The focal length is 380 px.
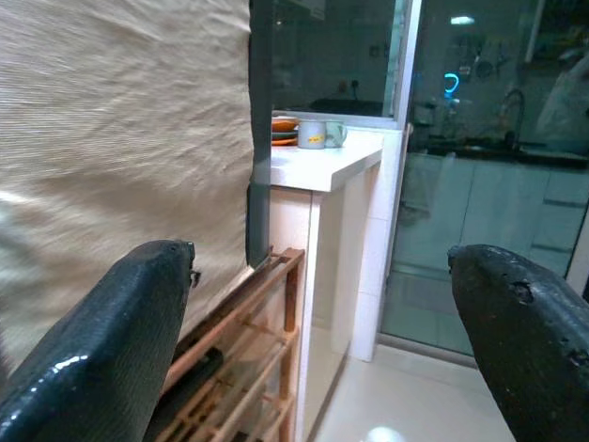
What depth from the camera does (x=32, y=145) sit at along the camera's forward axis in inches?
9.93

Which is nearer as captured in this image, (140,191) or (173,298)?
(173,298)

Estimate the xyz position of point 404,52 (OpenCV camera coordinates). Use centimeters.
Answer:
(29.9, -45.8, 102.5)

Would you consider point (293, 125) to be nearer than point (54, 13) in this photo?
No

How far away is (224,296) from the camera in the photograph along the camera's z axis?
0.50m

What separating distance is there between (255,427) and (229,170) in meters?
0.56

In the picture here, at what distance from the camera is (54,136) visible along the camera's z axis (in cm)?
26.3

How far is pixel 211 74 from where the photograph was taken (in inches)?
16.04

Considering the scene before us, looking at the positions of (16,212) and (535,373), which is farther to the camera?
(16,212)

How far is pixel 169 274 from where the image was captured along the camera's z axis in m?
0.08

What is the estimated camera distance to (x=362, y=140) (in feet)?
3.70

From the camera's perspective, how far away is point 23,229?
10.05 inches

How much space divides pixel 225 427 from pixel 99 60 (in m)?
0.51

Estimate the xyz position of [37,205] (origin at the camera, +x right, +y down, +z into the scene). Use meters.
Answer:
(-0.176, -0.011, 0.260)

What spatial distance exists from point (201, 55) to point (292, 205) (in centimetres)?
40.7

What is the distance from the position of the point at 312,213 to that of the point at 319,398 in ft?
1.74

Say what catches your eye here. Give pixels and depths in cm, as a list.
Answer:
- cloth (115, 135): 30.4 cm

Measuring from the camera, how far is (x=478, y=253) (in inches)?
3.47
